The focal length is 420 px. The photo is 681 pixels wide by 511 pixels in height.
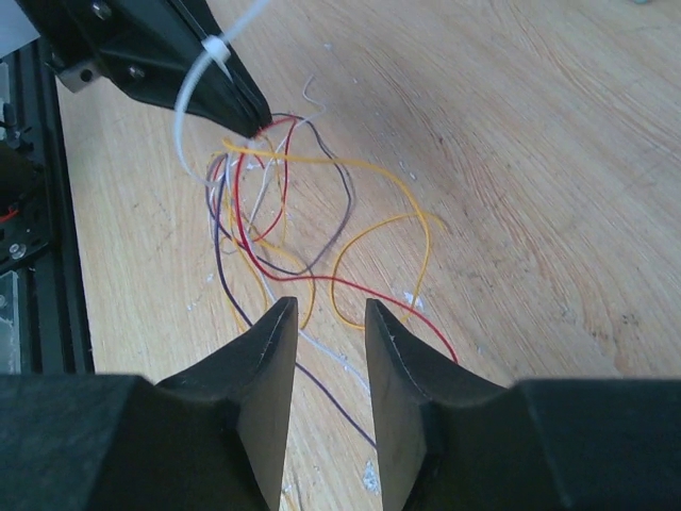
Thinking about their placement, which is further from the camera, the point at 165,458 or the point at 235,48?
the point at 235,48

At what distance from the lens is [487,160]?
12.88 inches

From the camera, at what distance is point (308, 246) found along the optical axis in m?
0.33

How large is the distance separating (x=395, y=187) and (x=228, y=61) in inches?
7.62

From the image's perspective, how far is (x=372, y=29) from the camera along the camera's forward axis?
17.01 inches

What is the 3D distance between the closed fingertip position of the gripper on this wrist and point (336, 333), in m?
0.15

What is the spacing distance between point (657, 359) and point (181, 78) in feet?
0.96

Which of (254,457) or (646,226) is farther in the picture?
(646,226)

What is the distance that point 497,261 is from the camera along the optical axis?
0.947 ft

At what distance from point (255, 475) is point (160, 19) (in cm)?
16.5

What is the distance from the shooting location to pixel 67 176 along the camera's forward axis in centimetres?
45.4

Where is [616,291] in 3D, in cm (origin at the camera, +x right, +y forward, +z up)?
(17.2, 26.0, -2.1)

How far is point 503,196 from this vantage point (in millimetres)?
309

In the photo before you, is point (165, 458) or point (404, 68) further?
point (404, 68)

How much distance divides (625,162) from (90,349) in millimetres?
437

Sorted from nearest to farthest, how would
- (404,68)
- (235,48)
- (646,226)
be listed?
(646,226), (404,68), (235,48)

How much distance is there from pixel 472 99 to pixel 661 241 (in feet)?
0.59

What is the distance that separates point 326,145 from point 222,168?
0.10m

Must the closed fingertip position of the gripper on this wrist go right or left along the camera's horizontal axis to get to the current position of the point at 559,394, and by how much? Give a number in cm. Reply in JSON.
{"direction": "right", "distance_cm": 2.3}

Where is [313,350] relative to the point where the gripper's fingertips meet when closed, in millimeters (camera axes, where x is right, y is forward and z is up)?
(-15, 145, -47)

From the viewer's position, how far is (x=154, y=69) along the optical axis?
7.51 inches

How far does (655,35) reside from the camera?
0.34 metres

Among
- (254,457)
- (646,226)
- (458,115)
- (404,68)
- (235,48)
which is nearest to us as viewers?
(254,457)

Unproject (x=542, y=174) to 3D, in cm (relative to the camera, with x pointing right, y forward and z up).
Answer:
(14.9, 31.0, 6.3)

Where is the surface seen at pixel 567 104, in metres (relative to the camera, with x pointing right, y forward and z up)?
(0.180, 0.331, 0.122)

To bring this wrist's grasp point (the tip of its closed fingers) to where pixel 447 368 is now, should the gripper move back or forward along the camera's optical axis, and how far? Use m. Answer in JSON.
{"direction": "back", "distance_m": 0.064}

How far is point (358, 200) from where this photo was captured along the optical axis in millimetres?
341
